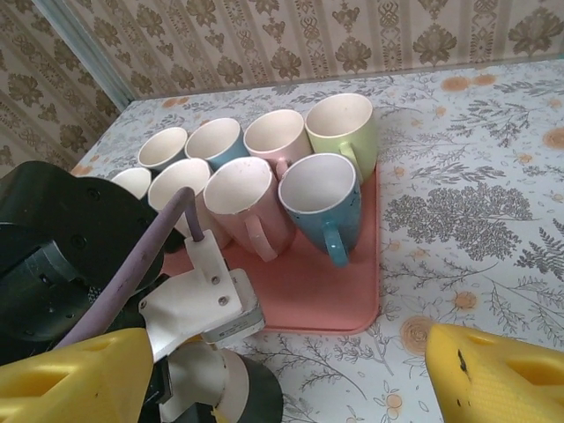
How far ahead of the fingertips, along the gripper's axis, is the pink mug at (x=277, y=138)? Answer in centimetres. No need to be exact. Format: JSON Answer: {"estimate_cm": 40}
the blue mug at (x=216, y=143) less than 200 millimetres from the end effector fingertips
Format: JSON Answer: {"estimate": false}
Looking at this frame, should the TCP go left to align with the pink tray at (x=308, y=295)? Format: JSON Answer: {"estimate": false}
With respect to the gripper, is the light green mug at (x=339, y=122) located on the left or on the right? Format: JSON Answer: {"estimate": "right"}
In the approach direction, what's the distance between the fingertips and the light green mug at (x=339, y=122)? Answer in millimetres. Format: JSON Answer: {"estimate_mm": 384}
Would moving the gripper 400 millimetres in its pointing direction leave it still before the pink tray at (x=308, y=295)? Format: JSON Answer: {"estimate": false}
